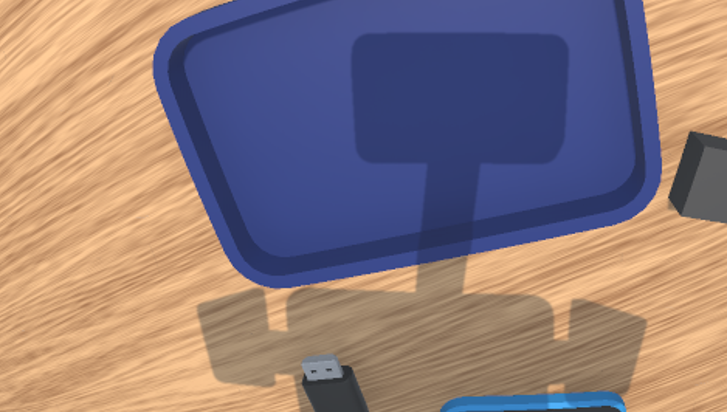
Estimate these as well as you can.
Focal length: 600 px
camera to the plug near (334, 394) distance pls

223 mm

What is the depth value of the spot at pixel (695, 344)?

204 mm

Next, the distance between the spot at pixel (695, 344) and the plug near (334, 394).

142 mm

